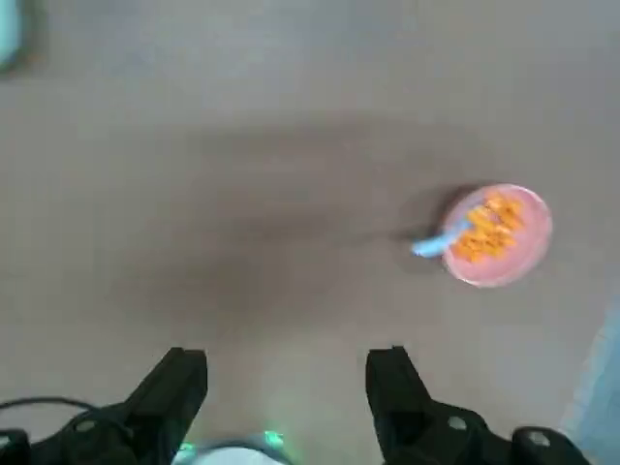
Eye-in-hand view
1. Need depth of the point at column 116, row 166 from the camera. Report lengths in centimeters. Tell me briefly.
41.1 cm.
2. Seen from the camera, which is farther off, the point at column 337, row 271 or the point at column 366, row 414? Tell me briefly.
The point at column 366, row 414 is more distant.
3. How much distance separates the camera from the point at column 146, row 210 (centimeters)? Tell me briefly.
Estimated at 43.5 cm.
